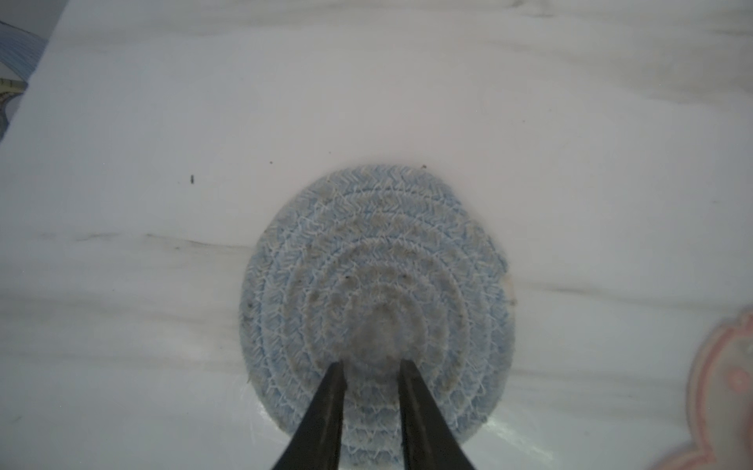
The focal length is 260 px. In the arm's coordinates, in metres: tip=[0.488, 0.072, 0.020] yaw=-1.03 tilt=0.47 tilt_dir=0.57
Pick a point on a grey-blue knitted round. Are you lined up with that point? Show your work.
Grey-blue knitted round: pixel (375, 259)
Where the gripper would land: (373, 370)
Offset right in the image ≈ 0.001 m
Offset up in the image ≈ 0.040 m
Image right, in the arm's axes = (cos(yaw), sin(yaw)) = (cos(-1.03), sin(-1.03)) = (0.515, -0.857)
Image up, in the arm's axes = (-sin(yaw), cos(yaw)) = (0.857, 0.515)
Move = offset right · image right + offset up · image up = 0.001 · (0.515, -0.857) + 0.040 · (0.857, 0.515) = (0.035, 0.020) m
Target = tip + move = (0.488, 0.072) + (0.035, 0.020) = (0.523, 0.092) m
Length of the move = √(0.035² + 0.020²) = 0.040 m
Lined up (within 0.02 m)? 0.040 ≥ 0.02, so no
